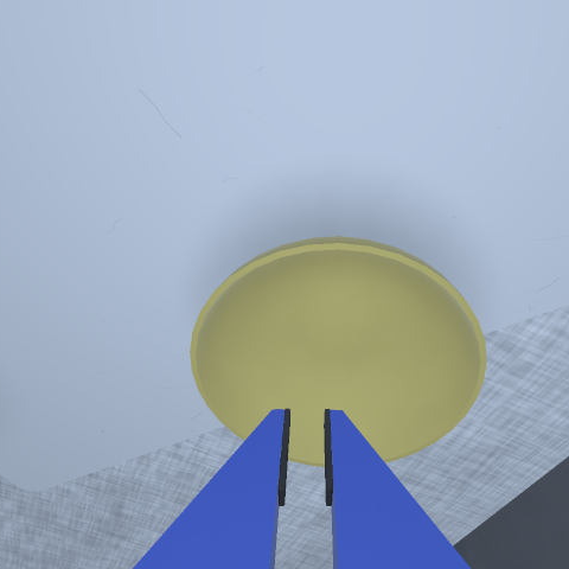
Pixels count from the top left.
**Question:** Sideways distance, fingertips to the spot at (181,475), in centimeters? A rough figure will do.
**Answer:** left: 11

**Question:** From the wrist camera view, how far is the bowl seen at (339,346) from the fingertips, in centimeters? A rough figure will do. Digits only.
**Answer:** 14

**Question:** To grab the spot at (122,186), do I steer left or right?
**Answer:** left

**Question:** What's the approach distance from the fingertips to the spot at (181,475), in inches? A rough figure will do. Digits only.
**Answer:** 5

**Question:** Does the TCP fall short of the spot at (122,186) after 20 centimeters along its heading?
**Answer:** No

